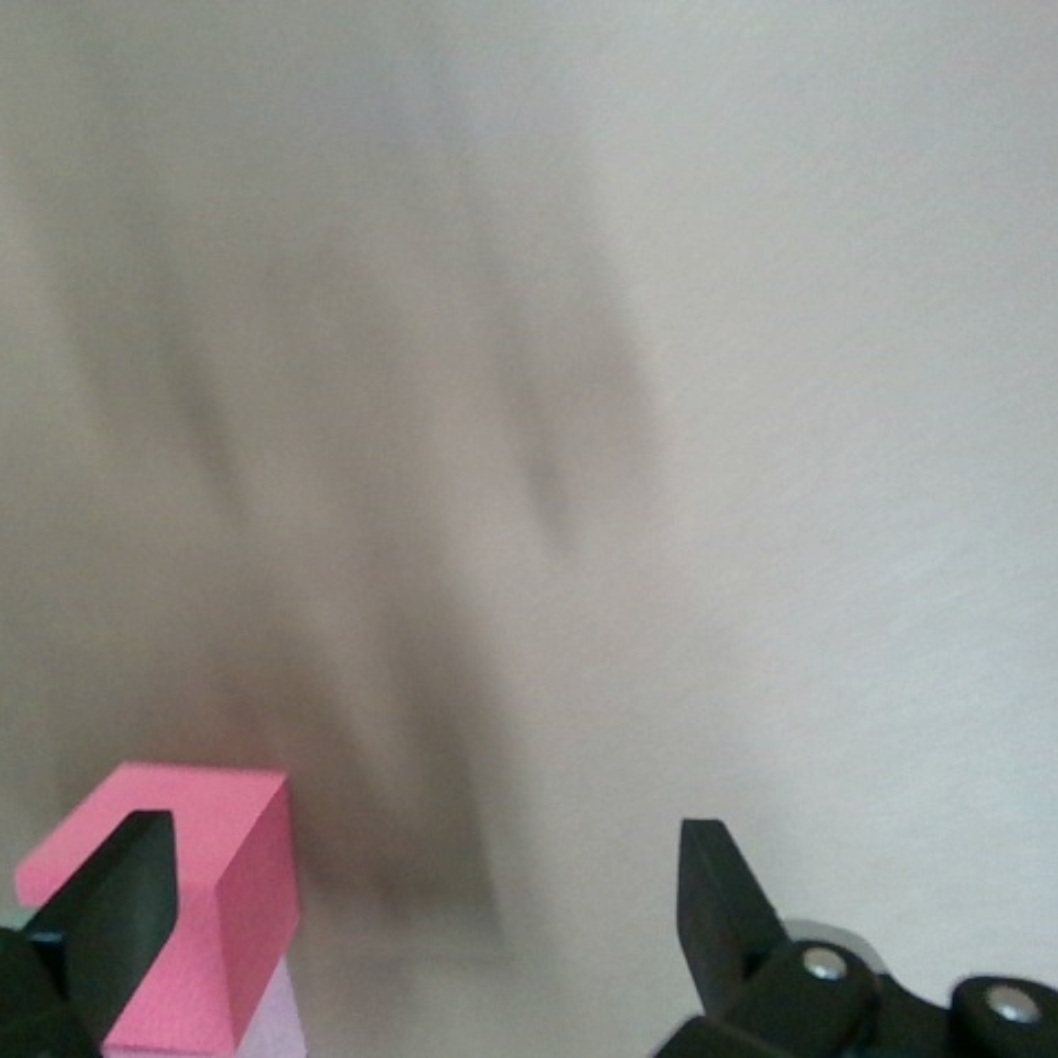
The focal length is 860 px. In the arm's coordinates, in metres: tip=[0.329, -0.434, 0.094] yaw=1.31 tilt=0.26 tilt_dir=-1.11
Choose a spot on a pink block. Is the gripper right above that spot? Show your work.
Pink block: pixel (239, 904)
Going straight down, the gripper lands at: (513, 659)
Offset right in the picture: about -0.072 m
Offset up in the picture: about -0.061 m
Picture right, in the arm's axes = (cos(yaw), sin(yaw)) = (cos(1.31), sin(1.31)) = (0.258, 0.966)
Picture up, in the arm's axes = (-sin(yaw), cos(yaw)) = (-0.966, 0.258)
Move = offset right * picture right + offset up * picture up = -0.072 * (0.258, 0.966) + (-0.061) * (-0.966, 0.258) = (0.040, -0.085) m
New position = tip + move = (0.329, -0.434) + (0.040, -0.085) = (0.369, -0.519) m
Length of the move = sqrt(0.040^2 + (-0.085)^2) = 0.094 m
Lined up (within 0.02 m)? 0.094 >= 0.02, so no
